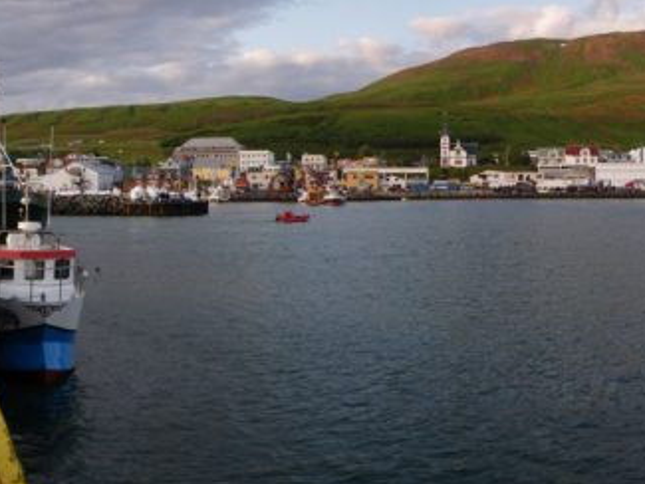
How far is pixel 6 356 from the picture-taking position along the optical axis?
29.1m

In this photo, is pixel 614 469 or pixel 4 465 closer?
pixel 4 465

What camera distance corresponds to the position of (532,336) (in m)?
37.1

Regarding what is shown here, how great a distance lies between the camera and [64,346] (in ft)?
96.7

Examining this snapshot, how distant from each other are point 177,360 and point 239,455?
11.2 metres

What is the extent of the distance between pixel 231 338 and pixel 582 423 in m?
16.0

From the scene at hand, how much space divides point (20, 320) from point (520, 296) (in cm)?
2542

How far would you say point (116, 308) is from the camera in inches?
1809

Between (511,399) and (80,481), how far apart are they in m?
10.9

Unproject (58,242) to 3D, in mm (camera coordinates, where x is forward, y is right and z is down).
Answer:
(31388, -7152, 24)

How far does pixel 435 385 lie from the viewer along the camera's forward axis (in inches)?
1135

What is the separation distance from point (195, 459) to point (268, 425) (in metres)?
2.91

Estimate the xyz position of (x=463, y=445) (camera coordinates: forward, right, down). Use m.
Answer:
(22.98, 2.95, 4.26)

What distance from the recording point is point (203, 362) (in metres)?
33.2

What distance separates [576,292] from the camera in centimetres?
5017

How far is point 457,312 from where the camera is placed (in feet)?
141

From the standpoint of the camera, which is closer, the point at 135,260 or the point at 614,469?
the point at 614,469

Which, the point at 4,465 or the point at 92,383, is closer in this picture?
the point at 4,465

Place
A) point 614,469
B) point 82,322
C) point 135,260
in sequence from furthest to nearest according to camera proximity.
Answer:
point 135,260 > point 82,322 > point 614,469

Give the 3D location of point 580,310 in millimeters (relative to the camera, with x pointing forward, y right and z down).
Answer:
(43607, 10356, 2768)

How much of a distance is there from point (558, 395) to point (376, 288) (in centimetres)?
2516

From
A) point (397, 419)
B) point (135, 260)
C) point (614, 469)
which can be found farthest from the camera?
point (135, 260)

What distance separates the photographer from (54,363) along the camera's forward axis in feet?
96.2
